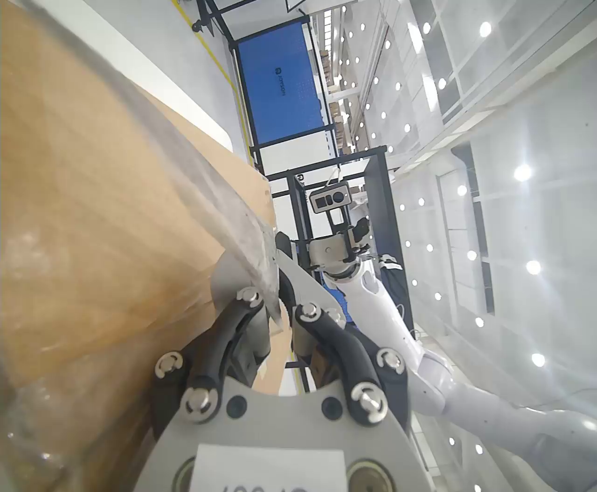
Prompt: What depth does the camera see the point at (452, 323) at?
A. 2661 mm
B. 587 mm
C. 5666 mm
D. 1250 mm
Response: C

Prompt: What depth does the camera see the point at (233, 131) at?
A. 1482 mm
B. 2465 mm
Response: B

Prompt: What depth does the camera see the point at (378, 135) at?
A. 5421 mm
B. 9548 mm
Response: A

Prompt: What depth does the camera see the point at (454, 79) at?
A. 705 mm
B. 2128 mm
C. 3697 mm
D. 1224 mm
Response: C

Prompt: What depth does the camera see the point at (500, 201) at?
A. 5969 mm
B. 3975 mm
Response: B

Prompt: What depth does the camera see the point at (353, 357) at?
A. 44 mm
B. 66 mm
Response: B

